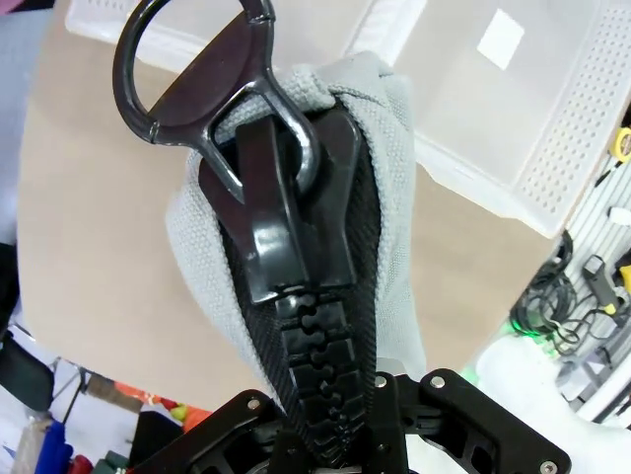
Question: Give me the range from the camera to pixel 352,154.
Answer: 7.0 cm

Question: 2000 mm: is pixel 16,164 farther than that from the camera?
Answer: no

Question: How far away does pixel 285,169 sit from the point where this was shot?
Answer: 6.6 cm

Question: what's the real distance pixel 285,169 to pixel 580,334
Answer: 84.1 cm

